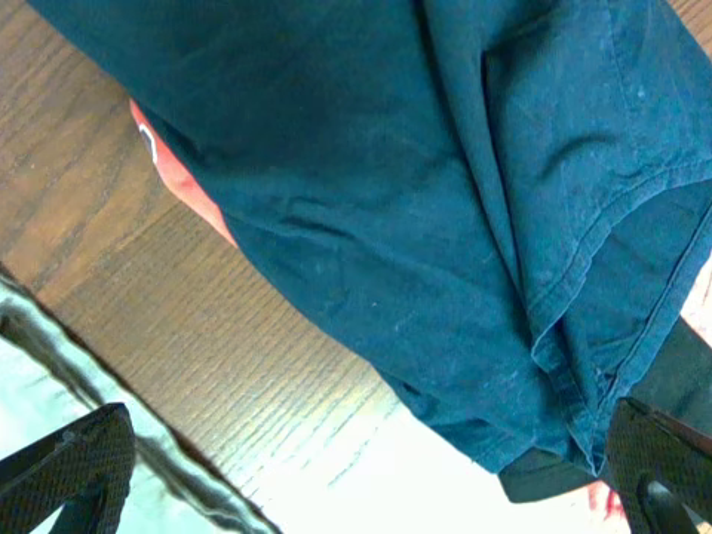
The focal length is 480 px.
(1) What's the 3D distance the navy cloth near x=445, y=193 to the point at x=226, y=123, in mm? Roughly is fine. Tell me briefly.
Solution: Roughly 106 mm in a straight line.
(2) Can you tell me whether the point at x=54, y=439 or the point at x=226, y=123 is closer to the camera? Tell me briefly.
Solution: The point at x=54, y=439, I think.
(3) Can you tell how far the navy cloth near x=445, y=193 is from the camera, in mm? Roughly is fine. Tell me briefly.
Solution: Roughly 224 mm from the viewpoint.
